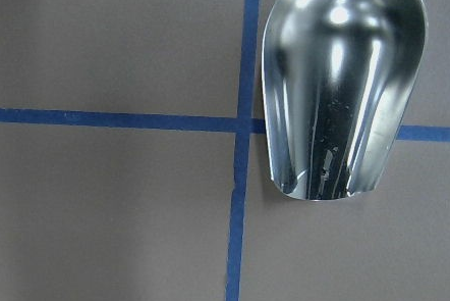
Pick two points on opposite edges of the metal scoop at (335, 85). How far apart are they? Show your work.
Physical size ≈ 9.7 cm
Endpoints: (263, 85), (412, 85)
Size in pixels = 412 - 263 = 149 px
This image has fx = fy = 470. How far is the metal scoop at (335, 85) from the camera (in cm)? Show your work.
Depth = focal length × physical size / size in pixels = 470 × 9.7 / 149 = 30.6 cm
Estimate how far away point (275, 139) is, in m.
0.321
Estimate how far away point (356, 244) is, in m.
0.337
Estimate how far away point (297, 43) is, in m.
0.308
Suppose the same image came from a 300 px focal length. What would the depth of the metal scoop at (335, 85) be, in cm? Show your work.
Depth = focal length × physical size / size in pixels = 300 × 9.7 / 149 = 19.5 cm
